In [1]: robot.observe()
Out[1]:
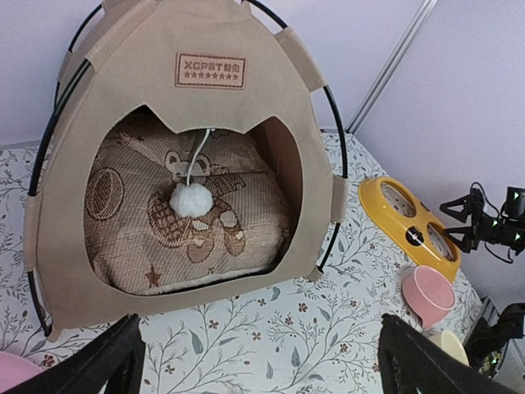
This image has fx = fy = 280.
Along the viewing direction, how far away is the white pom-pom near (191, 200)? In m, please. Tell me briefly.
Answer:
It's about 0.296 m away.
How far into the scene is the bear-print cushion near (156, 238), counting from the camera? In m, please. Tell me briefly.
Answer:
The bear-print cushion near (156, 238) sits about 0.281 m away.
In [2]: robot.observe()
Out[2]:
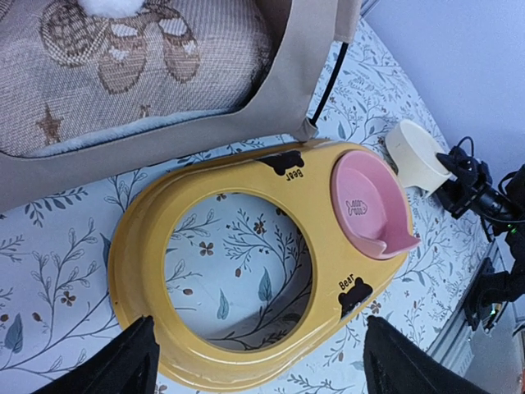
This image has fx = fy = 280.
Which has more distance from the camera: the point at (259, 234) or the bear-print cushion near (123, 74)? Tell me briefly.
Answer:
My answer is the point at (259, 234).
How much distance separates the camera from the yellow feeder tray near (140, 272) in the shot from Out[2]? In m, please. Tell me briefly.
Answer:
Depth: 0.178 m.
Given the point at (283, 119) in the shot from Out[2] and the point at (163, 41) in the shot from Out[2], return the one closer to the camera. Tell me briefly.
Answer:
Going with the point at (163, 41) in the shot from Out[2].
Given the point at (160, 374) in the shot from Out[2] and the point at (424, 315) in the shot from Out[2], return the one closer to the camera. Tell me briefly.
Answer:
It's the point at (160, 374) in the shot from Out[2].
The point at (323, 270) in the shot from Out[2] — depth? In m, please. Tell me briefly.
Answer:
Looks like 0.237 m.
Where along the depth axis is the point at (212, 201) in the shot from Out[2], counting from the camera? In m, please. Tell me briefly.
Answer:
0.261 m.
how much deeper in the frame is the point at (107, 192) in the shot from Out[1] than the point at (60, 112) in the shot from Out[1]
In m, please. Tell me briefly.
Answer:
The point at (107, 192) in the shot from Out[1] is farther by 0.133 m.
